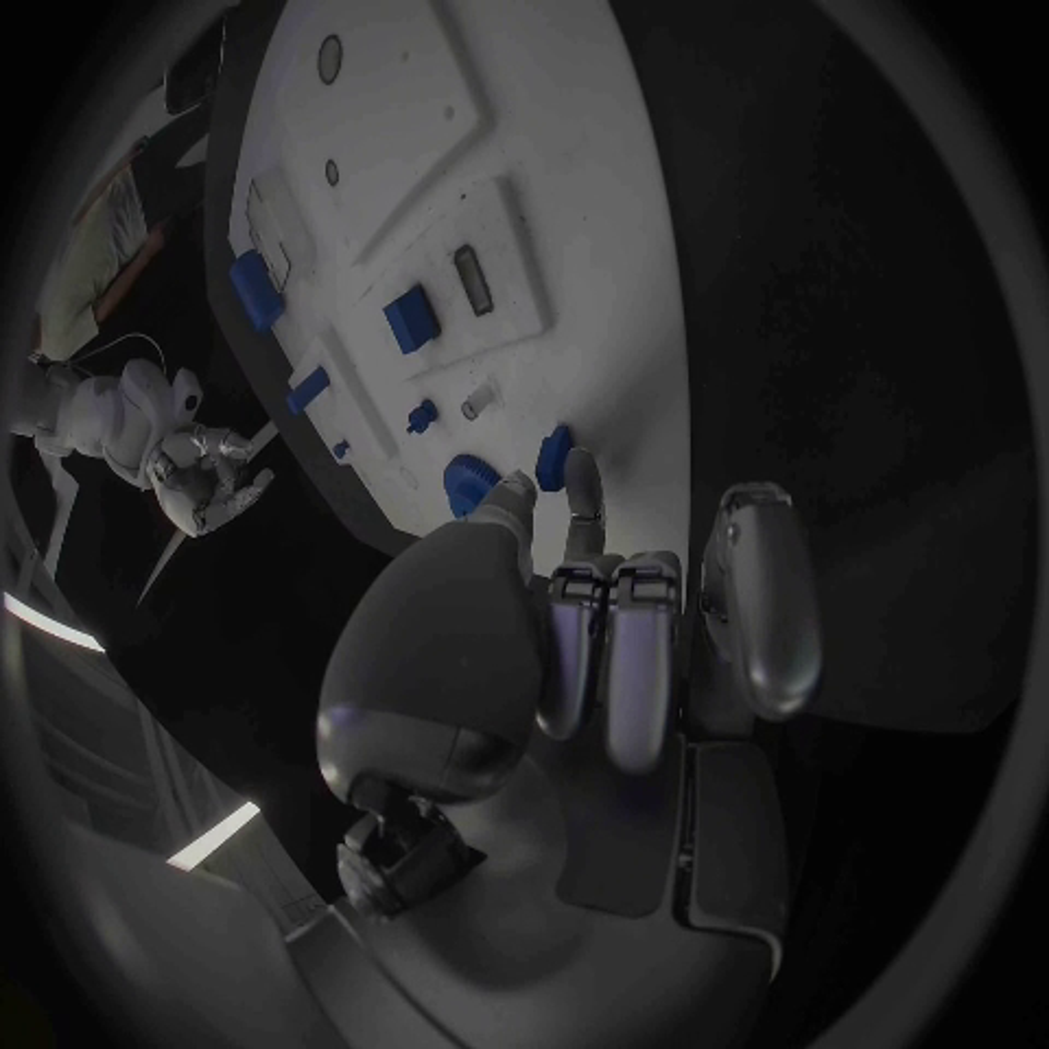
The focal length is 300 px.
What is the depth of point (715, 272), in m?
0.07
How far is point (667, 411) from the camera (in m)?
0.11
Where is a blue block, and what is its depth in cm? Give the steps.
Pixel: (414, 322)
Edge pixels: (401, 295), (423, 343)
Apparent span = sqrt((423 - 401)**2 + (343 - 295)**2) = 53 px
Real span ~ 2.1 cm
Distance = focal length * real span / apparent span = 300 * 2.1 / 53 = 11.9 cm
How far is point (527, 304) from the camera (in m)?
0.10
